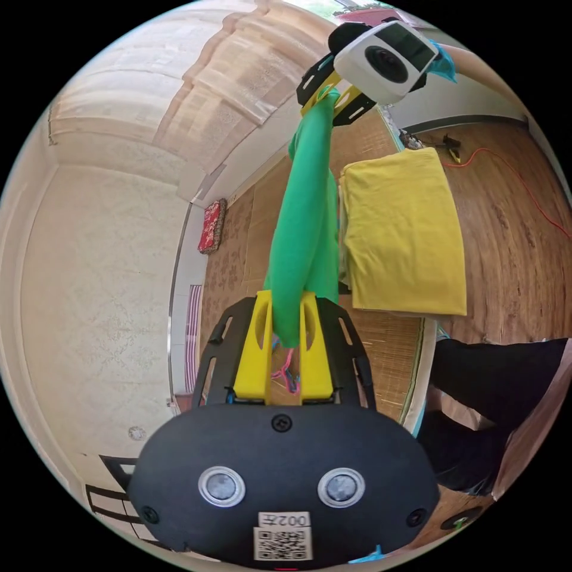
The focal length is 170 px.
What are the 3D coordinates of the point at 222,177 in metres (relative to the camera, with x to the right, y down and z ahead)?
(-0.622, -1.056, 1.285)

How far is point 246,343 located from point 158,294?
1943mm

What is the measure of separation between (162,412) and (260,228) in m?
2.25

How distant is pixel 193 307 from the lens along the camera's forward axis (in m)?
1.71

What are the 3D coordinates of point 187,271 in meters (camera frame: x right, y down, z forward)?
(-1.146, -0.215, 1.687)

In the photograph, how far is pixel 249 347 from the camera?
8.0cm

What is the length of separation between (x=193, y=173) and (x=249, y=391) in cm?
187.0

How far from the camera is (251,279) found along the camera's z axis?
1.02m

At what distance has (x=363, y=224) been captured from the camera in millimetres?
327

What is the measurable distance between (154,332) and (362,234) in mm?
1997

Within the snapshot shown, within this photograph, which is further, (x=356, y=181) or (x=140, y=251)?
(x=140, y=251)

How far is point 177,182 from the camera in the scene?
4.781ft

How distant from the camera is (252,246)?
3.491ft

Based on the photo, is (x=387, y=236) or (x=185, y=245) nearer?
(x=387, y=236)

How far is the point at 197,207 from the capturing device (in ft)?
5.68

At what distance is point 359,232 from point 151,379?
221.3 cm

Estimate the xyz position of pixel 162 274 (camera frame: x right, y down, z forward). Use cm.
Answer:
(-135.5, -17.3, 150.3)

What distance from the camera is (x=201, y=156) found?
102.8cm

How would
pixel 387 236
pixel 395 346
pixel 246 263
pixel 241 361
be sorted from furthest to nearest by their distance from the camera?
pixel 246 263
pixel 395 346
pixel 387 236
pixel 241 361

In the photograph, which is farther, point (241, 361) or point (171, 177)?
point (171, 177)

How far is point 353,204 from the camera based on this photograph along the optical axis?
0.34m

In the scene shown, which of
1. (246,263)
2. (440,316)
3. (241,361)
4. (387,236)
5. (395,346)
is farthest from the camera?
(246,263)

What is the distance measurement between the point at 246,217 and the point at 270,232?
41.7 cm
